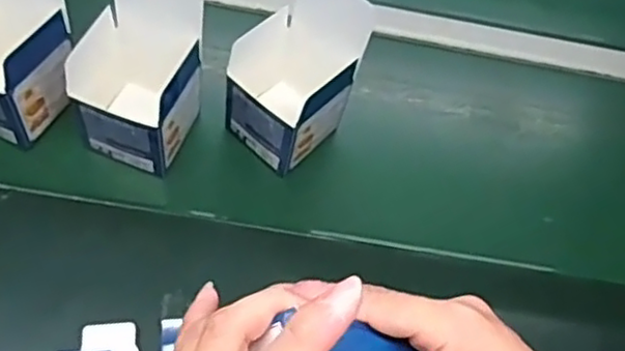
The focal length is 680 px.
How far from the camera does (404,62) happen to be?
2.398 feet

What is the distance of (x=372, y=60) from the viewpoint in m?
0.724

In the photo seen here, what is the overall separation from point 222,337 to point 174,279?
35.9 cm

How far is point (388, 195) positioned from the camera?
2.272 ft

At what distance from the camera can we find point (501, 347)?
28.2cm

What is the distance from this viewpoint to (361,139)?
2.294 feet

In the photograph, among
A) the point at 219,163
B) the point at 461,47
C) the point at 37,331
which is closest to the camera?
the point at 37,331

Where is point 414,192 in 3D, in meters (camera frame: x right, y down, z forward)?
(0.104, 0.015, 0.697)

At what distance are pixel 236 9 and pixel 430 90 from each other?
0.230m

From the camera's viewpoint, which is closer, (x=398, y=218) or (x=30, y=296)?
(x=30, y=296)

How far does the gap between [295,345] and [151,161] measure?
0.437m

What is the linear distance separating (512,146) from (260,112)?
0.916 ft

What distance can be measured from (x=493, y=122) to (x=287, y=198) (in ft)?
0.771

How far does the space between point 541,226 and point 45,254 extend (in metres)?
0.465

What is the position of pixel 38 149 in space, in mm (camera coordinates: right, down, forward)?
(-252, -26, 642)

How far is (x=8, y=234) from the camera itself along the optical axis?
0.599m

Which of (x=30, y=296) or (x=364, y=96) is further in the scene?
(x=364, y=96)

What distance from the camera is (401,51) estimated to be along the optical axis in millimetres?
736

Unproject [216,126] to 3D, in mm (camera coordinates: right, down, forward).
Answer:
(-94, -50, 672)

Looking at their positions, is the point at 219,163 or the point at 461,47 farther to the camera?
the point at 461,47

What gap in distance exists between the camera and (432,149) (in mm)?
709

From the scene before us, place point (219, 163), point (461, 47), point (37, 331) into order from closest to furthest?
point (37, 331) < point (219, 163) < point (461, 47)

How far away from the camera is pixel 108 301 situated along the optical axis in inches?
23.25
